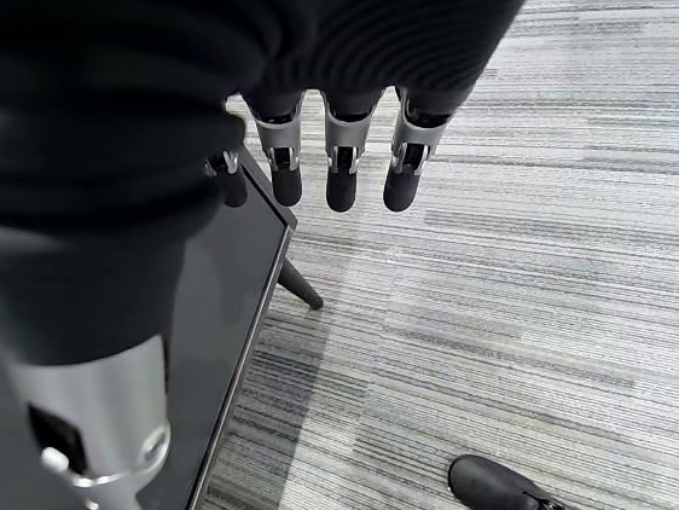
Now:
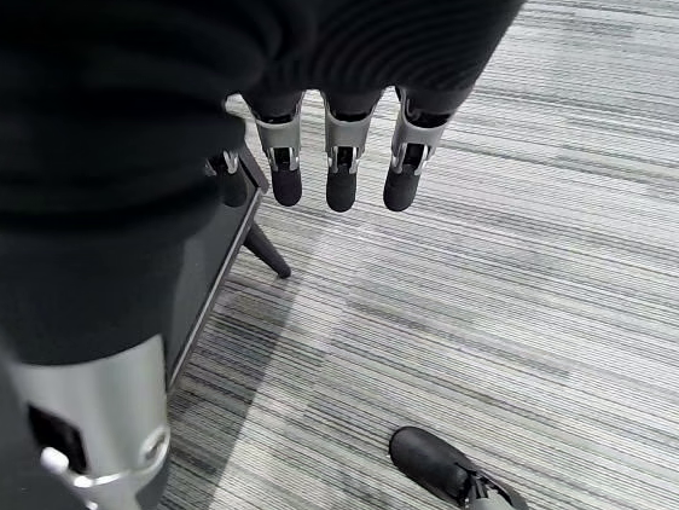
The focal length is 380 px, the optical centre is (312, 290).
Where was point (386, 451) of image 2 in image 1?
[445, 483]
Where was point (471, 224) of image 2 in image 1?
[504, 235]
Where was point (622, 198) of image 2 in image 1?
[661, 193]
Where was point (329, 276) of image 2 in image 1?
[362, 302]
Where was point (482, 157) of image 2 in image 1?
[505, 168]
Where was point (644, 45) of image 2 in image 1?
[656, 38]
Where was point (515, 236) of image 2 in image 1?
[552, 243]
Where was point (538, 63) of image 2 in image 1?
[549, 70]
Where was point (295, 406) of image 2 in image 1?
[342, 441]
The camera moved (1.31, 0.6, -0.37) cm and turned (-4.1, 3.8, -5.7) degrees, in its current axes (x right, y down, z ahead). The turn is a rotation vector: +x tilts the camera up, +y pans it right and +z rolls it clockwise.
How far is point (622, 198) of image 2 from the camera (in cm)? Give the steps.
Match in image 1: (661, 193)
Lens distortion: small
Corrected for the turn = (661, 193) rotated by (4.1, -3.8, 5.7) degrees = (631, 203)
Parallax in x = 631 - 622 = 9 px, too small to triangulate
Estimated depth ≈ 59.0 cm
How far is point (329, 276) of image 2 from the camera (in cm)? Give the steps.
Match in image 1: (362, 302)
Lens distortion: small
Corrected for the turn = (362, 302) rotated by (4.1, -3.8, 5.7) degrees = (336, 278)
Parallax in x = 336 - 329 = 7 px, too small to triangulate
Estimated depth ≈ 65.5 cm
